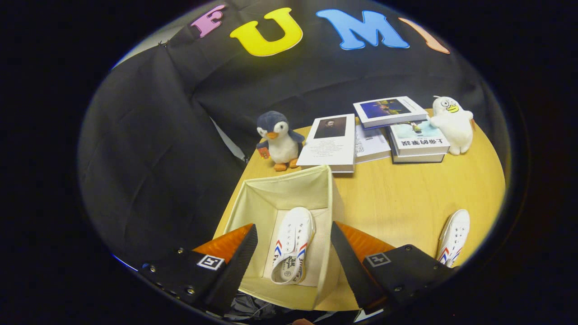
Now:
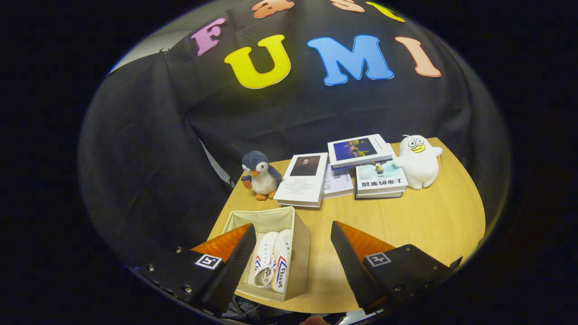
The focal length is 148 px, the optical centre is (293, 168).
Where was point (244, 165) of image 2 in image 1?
[259, 127]
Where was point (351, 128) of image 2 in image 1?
[374, 94]
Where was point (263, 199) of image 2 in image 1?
[283, 169]
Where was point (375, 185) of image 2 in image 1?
[417, 144]
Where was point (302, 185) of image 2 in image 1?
[330, 147]
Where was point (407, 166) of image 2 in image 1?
[445, 126]
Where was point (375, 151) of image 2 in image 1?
[408, 110]
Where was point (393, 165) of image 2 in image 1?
[430, 125]
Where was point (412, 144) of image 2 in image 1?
[445, 104]
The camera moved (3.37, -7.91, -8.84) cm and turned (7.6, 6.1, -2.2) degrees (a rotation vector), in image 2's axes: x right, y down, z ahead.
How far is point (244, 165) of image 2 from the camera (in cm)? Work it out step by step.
In image 1: (259, 127)
Lens distortion: too large to triangulate
Estimated depth ≈ 52.7 cm
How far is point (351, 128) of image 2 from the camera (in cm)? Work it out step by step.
In image 1: (374, 94)
Lens distortion: too large to triangulate
Estimated depth ≈ 71.3 cm
